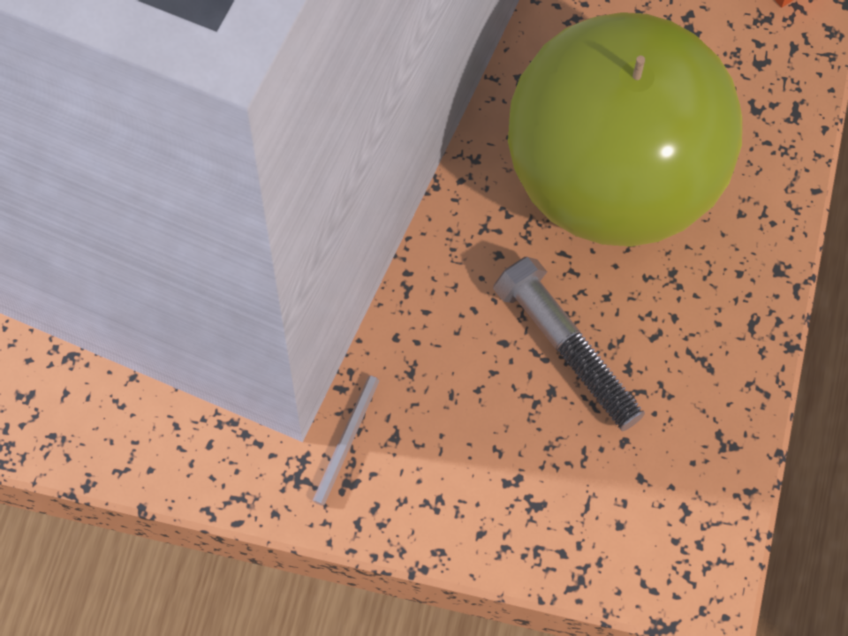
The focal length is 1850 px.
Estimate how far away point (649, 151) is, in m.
0.557
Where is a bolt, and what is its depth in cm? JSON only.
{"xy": [567, 339], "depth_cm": 58.8}
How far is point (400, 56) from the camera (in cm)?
50.2
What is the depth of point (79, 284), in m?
0.539
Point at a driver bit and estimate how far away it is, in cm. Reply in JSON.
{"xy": [345, 441], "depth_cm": 58.3}
